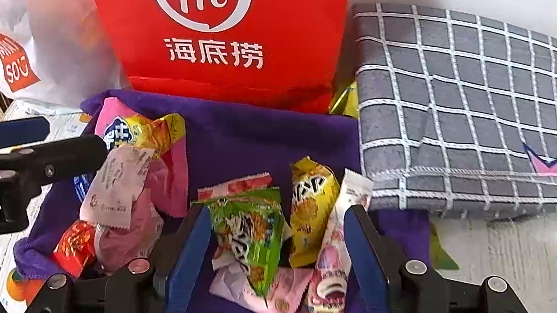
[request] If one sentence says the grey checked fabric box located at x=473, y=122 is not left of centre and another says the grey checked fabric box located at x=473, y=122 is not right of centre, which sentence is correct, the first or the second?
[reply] The first.
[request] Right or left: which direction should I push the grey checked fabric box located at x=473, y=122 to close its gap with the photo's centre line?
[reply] Left.
